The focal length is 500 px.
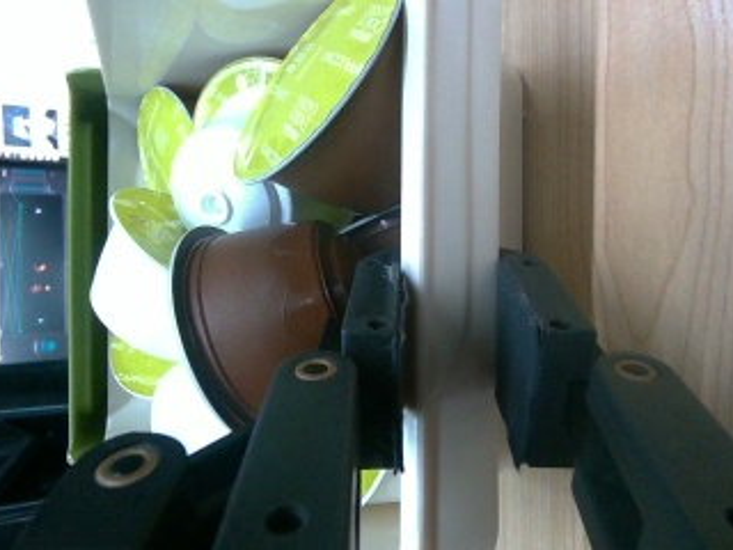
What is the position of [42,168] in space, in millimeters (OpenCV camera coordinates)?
(-997, -330, 1599)

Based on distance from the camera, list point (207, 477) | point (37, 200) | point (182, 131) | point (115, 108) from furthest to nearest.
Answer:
point (37, 200) > point (115, 108) > point (182, 131) > point (207, 477)

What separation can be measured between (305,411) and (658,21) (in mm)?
109

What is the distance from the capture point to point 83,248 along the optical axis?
0.198m

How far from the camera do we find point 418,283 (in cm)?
8.6

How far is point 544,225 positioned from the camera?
0.452ft

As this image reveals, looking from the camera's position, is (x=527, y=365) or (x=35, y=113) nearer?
(x=527, y=365)

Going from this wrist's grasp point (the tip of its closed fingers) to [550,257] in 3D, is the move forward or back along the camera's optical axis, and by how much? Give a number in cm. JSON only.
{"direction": "forward", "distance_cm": 2.3}

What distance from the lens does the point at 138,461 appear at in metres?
0.061

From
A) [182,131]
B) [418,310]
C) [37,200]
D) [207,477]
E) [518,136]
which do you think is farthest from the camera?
[37,200]

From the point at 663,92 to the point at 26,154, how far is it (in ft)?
6.215

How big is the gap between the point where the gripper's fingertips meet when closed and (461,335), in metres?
0.025

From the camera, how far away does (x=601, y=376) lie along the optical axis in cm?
6.6

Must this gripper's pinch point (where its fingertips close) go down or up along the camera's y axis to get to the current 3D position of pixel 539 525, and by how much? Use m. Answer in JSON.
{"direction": "down", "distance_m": 0.066}

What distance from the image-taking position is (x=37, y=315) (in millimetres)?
1618

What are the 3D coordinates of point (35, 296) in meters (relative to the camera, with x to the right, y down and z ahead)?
(-1.026, 0.068, 1.613)

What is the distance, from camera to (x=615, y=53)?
114 millimetres

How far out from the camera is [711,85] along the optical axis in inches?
3.63

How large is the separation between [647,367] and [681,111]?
0.202ft

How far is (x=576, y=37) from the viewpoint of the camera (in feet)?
0.411

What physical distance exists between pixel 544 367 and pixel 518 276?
0.062ft

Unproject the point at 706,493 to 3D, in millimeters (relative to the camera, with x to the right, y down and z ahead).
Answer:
(34, 22, 47)

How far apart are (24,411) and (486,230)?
1.802 m

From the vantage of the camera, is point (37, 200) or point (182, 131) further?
point (37, 200)

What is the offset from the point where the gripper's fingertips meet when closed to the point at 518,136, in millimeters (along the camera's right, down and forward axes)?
(26, -47, 27)

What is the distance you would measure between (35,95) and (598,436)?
1938mm
